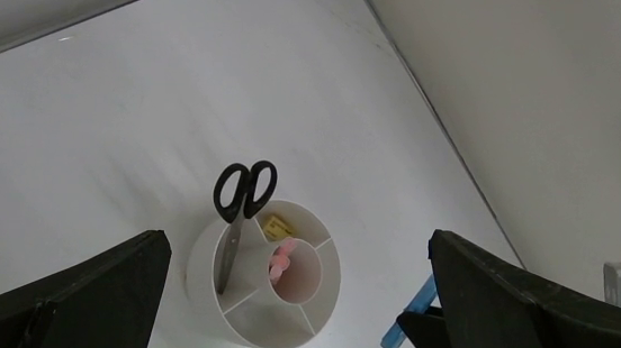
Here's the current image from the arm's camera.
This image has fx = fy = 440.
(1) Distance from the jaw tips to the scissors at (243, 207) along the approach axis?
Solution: Around 16.3 cm
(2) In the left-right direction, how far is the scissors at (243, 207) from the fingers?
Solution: Left 6.0 cm
